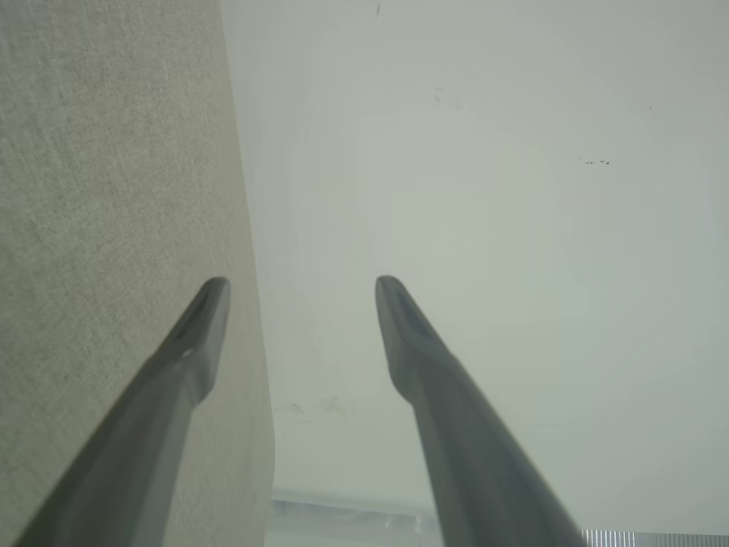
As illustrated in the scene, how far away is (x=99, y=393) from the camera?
0.16 m

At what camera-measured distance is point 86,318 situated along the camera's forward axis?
0.15m

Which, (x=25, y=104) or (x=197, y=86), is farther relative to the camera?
(x=197, y=86)

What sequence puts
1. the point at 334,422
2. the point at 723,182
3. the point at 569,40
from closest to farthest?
the point at 569,40
the point at 723,182
the point at 334,422

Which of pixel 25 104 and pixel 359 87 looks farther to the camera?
pixel 359 87

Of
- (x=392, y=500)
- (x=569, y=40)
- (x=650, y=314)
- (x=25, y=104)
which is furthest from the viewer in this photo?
(x=392, y=500)

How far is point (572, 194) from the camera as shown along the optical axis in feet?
2.09

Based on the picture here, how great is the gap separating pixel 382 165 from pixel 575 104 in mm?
286

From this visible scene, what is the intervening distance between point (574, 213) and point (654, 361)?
0.44 m

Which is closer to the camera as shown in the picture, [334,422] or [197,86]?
[197,86]

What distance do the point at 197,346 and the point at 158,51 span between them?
0.20 m

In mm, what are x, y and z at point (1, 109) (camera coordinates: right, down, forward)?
(-119, -54, 103)

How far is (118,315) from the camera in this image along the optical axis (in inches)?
6.62

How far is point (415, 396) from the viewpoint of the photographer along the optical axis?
0.261 feet

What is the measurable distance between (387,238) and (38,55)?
57.9cm

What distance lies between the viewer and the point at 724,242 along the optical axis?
27.26 inches

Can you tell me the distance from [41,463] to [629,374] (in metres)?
1.03

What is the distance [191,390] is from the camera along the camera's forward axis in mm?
74

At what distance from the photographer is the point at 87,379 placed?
15.2 cm

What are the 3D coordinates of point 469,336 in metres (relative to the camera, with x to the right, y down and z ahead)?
(0.213, 0.130, 0.803)

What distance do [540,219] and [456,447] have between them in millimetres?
668

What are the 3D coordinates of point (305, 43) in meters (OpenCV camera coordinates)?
(-0.081, -0.319, 0.494)

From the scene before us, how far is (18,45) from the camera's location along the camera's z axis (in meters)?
0.11
